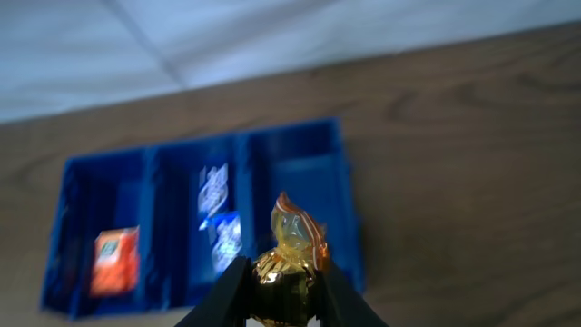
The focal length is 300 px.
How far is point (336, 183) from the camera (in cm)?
35.0
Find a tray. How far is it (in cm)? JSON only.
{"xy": [304, 196], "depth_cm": 35.0}
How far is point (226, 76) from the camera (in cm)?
40.1
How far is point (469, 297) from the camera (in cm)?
29.6
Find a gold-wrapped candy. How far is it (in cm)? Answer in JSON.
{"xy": [290, 250], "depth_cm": 8.5}
